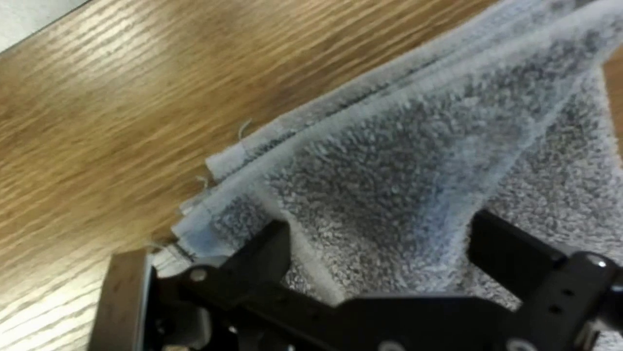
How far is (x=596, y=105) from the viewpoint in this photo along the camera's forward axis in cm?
14.0

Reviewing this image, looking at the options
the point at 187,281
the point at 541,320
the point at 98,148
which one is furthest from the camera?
the point at 98,148

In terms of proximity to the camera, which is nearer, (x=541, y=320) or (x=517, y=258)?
(x=541, y=320)

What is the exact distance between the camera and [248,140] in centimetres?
13.5

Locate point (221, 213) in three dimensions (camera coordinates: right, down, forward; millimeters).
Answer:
(-36, 15, 142)

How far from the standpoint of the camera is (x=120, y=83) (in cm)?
12.5

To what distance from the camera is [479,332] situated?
0.083 meters

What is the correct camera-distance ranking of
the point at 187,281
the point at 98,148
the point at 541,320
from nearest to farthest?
the point at 541,320 < the point at 187,281 < the point at 98,148

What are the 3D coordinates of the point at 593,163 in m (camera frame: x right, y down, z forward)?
(0.115, -0.005, 0.146)

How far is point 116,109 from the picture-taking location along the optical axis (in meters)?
0.126

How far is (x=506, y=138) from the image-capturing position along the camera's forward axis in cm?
14.1

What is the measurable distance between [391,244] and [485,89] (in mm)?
71

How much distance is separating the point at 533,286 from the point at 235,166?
0.337 feet

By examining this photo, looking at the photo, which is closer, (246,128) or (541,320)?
(541,320)

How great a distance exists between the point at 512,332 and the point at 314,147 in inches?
3.44

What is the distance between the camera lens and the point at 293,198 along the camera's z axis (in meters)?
0.143

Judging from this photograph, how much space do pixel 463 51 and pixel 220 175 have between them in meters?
0.103

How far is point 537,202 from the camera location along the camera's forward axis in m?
0.150

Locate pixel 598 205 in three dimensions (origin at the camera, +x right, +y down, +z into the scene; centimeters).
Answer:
(12.1, 1.2, 15.1)

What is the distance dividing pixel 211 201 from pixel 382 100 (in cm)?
7.6

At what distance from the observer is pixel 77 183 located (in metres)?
0.133

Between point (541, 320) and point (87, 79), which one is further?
point (87, 79)
